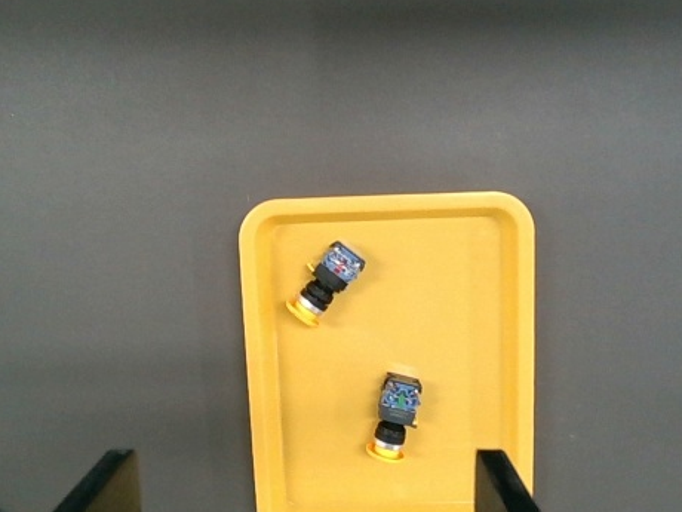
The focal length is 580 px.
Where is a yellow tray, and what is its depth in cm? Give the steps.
Pixel: (436, 310)
Opposite edges: (248, 373), (533, 364)
Apparent span = sqrt((533 - 248)^2 + (373 - 364)^2) = 285 px
True span ≈ 26.5 cm
Distance = focal length * true span / apparent span = 580 * 26.5 / 285 = 53.9 cm
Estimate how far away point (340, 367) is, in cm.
55.9
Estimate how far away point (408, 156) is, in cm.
53.3
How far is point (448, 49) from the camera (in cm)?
51.9
